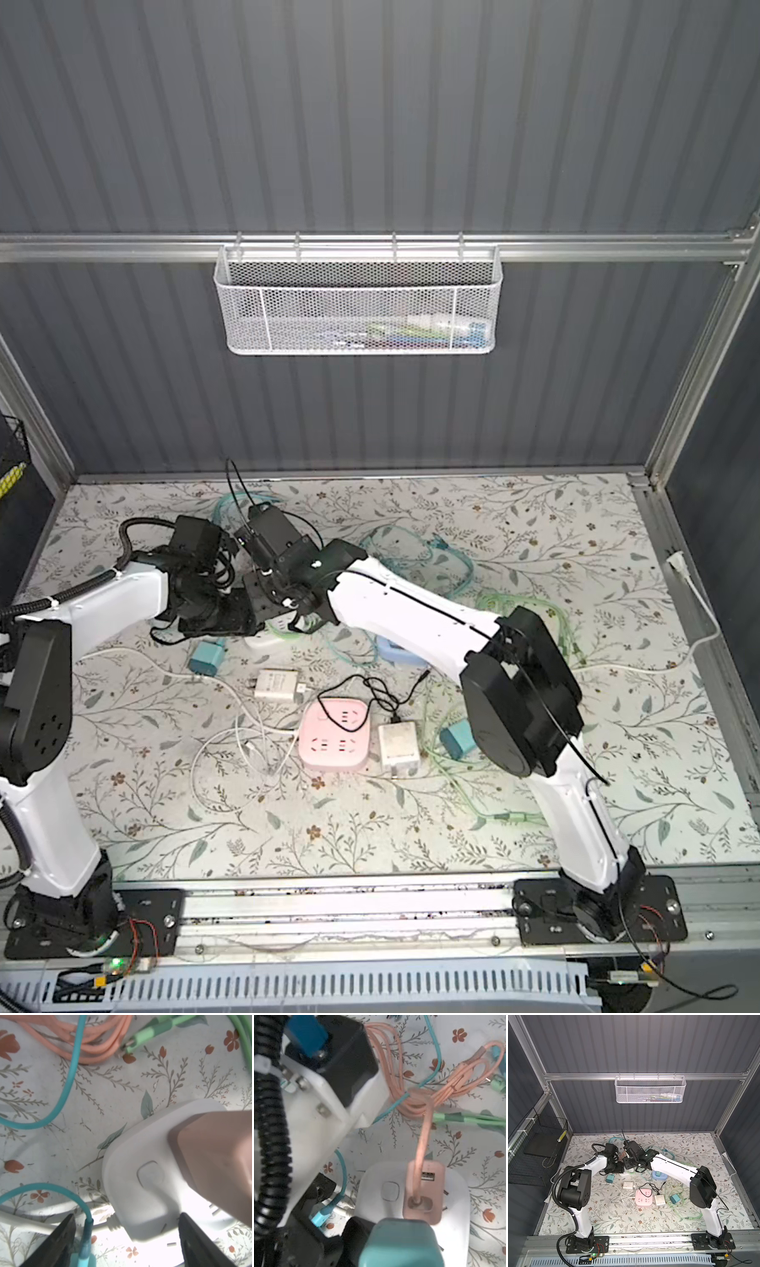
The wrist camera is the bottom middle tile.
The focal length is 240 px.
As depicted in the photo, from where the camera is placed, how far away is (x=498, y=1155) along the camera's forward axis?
0.221 m

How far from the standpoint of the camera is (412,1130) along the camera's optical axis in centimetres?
24.8

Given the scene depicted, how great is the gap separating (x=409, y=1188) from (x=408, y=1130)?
4.17 inches

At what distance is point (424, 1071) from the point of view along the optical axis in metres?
0.264

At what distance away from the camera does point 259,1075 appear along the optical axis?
0.312 feet

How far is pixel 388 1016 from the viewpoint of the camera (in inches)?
11.52

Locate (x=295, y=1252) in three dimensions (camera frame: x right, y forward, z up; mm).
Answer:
(-39, 113, -49)

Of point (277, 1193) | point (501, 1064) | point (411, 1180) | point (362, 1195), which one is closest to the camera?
point (277, 1193)

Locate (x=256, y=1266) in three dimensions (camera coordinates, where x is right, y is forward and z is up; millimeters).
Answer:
(-58, 116, -56)

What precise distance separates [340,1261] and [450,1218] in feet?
0.313

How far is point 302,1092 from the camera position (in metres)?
0.120

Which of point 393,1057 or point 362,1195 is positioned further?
point 393,1057

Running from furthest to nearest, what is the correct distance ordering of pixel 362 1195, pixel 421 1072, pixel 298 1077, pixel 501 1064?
pixel 421 1072 → pixel 501 1064 → pixel 362 1195 → pixel 298 1077

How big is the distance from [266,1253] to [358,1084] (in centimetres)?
8.9

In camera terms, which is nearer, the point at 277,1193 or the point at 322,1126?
the point at 277,1193

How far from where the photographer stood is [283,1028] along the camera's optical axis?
0.102 m

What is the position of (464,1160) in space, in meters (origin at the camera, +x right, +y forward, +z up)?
(0.082, 0.228, -0.018)

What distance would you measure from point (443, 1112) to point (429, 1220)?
0.128 m

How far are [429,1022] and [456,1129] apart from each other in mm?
123

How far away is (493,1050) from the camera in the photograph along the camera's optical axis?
24.7cm

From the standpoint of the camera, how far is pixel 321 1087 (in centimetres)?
11.0

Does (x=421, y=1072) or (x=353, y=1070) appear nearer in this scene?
(x=353, y=1070)

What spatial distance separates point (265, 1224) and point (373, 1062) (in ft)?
0.276
